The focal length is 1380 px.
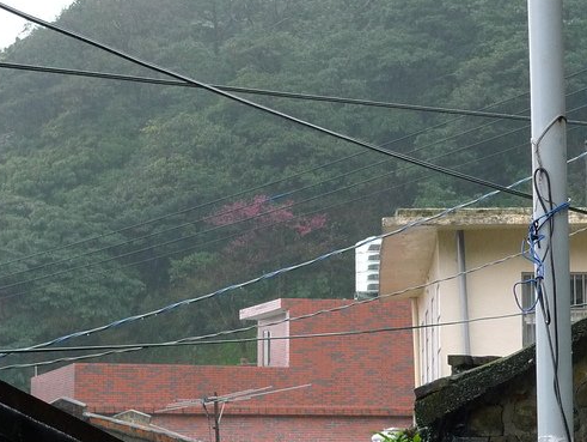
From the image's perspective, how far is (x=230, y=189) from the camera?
194 ft

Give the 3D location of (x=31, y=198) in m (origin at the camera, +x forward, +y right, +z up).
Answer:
(61.31, -11.63, 1.01)

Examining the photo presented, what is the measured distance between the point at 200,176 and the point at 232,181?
4.79ft

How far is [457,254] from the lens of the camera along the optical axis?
1712cm

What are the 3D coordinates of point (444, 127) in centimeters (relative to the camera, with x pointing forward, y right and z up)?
(5252, 570, 353)

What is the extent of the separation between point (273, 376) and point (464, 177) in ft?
98.9

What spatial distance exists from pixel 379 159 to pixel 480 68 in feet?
18.4

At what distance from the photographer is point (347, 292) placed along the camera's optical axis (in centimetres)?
5695

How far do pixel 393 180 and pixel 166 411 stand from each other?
2364 cm

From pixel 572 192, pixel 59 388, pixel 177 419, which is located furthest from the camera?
pixel 572 192

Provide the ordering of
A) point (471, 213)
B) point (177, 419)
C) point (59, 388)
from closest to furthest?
point (471, 213), point (177, 419), point (59, 388)

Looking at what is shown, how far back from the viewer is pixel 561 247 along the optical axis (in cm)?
633

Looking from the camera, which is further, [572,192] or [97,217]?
[97,217]

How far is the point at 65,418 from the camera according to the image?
5.53 m

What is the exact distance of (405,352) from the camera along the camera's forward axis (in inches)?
1646

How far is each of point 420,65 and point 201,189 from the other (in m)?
10.8

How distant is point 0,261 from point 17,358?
14.1 ft

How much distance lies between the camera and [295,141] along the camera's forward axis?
58015 mm

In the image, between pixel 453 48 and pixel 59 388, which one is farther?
pixel 453 48

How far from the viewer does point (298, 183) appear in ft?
189

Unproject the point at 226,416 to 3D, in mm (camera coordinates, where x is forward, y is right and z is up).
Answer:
(34938, -1691, -4923)

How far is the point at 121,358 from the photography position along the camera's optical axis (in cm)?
5981

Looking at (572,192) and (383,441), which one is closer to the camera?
(383,441)
